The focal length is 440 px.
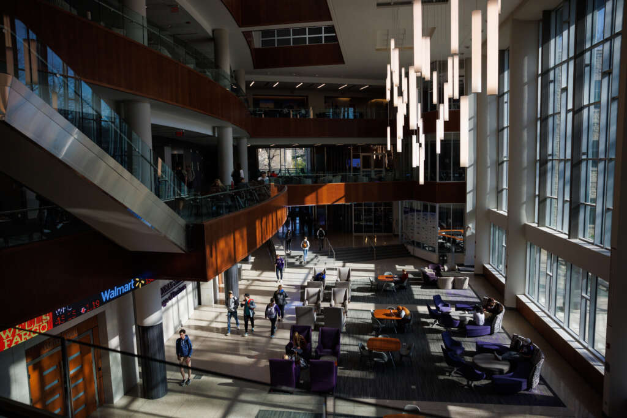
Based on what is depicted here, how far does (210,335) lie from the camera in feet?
50.1

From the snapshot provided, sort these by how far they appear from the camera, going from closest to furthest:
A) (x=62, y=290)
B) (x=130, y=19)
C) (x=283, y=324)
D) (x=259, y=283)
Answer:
(x=62, y=290) < (x=130, y=19) < (x=283, y=324) < (x=259, y=283)

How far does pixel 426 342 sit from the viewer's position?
1394cm

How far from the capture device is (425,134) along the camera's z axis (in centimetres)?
2691

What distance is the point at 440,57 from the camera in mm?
24125

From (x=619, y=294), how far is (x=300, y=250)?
2011 centimetres

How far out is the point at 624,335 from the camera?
946 centimetres

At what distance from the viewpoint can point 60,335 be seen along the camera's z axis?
378 inches

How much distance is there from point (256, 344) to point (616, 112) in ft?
39.1

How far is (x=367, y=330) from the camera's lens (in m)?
15.0

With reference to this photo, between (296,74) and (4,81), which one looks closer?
(4,81)

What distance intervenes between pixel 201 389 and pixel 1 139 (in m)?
3.82

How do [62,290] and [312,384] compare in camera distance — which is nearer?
[62,290]

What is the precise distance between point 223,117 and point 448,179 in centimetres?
1430

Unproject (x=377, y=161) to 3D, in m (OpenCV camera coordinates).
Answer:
(5.10, -3.76, 35.03)

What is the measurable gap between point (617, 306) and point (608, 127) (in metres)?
4.59

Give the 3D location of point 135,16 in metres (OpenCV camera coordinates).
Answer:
(-4.06, -4.40, 10.02)

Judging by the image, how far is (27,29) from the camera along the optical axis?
5324mm

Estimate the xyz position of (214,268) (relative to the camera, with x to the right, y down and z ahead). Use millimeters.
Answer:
(-2189, 1320, 9672)

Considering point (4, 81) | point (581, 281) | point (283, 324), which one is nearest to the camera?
point (4, 81)

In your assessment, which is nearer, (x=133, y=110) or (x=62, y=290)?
(x=62, y=290)

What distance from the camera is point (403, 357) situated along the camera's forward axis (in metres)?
12.7

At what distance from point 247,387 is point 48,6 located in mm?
7607
